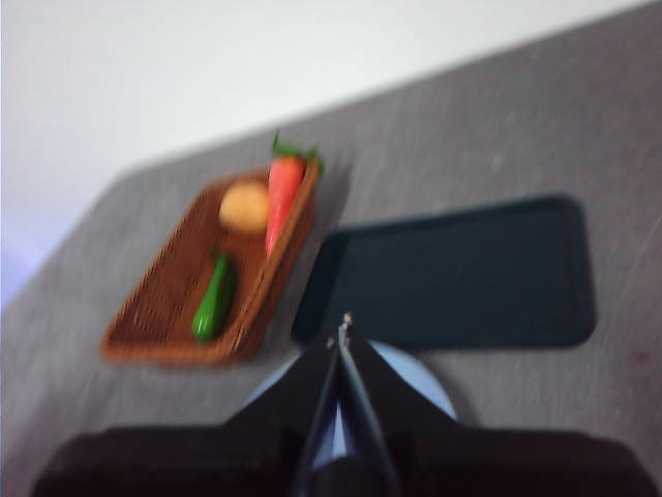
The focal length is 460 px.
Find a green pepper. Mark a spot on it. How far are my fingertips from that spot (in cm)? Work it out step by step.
Where the fingertips would meet: at (338, 337), depth ≈ 13.4 cm
Green pepper: at (210, 316), depth ≈ 47.9 cm
Ahead = object depth − fingertip depth = 47.9 − 13.4 = 34.5 cm
Right of the fingertips ≈ -13.2 cm
Down from the fingertips ≈ 4.5 cm
Distance = √(ahead² + right² + down²) = √(34.5² + (-13.2)² + 4.5²) = 37.2 cm
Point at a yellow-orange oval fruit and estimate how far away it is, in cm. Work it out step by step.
Location: (244, 204)
Edges: (244, 181), (244, 232)
Size in pixels = 232 − 181 = 51 px
Actual size ≈ 6.3 cm
Depth = focal length × actual size / size in pixels = 460 × 6.3 / 51 = 56.8 cm
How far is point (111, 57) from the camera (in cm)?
81.9
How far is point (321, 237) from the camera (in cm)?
55.2
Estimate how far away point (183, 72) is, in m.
0.816
